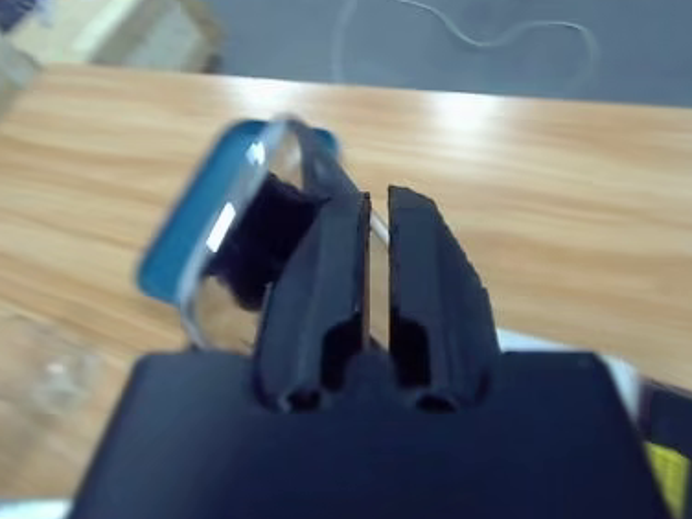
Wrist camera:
Is the point at (656, 385) nearer to the camera than the point at (127, 186), or the other way round? Answer in a sentence.
The point at (656, 385) is in front.
I want to know how far the point at (656, 385) is from the point at (472, 249). Roughly is fine. Tell me briefly.
About 0.26m.
Distance of the point at (354, 109) from the lens? Roughly is fine. Answer in a sentence.
The camera is 0.62m from the point at (354, 109).
So which is further, the point at (670, 19) or the point at (472, 249)? Answer in a sentence.
I think the point at (670, 19).
How far off is the point at (536, 168) from whoever took this picture? Roughly is fine. Tell me briefly.
0.50m, roughly.
Does the point at (608, 137) sit beyond the 1m mark from the camera?
no
